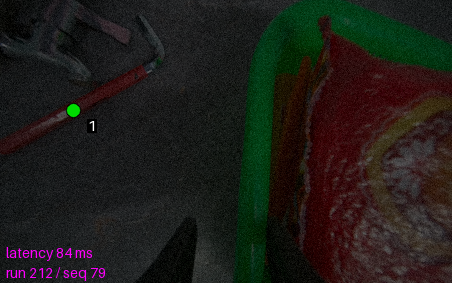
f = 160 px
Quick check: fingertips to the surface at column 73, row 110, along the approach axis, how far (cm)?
Approx. 7.2 cm
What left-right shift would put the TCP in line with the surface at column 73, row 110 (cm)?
Left: 13.6 cm
